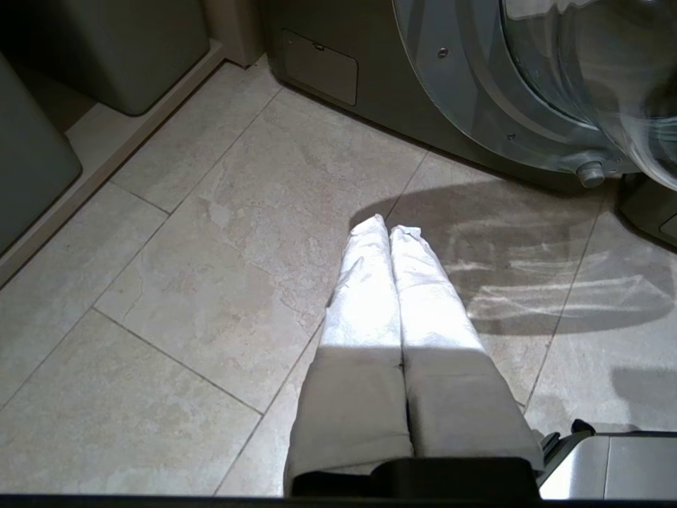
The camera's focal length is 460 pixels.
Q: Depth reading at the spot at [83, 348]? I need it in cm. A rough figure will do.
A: 72cm
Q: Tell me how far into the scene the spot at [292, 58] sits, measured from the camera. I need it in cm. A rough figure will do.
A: 88cm
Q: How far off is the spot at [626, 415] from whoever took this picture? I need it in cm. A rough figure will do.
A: 67cm
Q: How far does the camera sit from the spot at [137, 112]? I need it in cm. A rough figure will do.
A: 86cm
